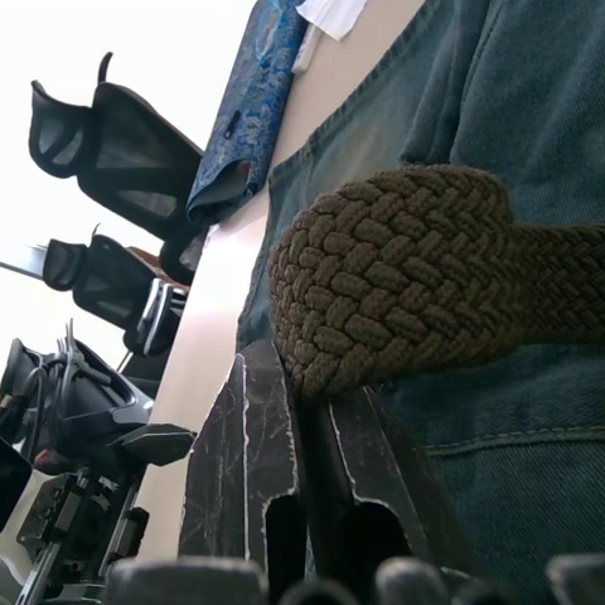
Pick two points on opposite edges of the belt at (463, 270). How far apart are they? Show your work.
Real size ≈ 3.1 cm
Edges: (448, 167), (478, 364)
Size in pixels = √((478 − 448)² + (364 − 167)²) = 199 px
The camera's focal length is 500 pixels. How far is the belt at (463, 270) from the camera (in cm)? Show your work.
Depth = focal length × real size / size in pixels = 500 × 3.1 / 199 = 7.8 cm
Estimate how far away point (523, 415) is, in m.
0.144
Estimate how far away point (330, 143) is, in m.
0.410
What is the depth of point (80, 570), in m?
0.250
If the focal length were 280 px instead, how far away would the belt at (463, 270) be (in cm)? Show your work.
Depth = focal length × real size / size in pixels = 280 × 3.1 / 199 = 4.4 cm
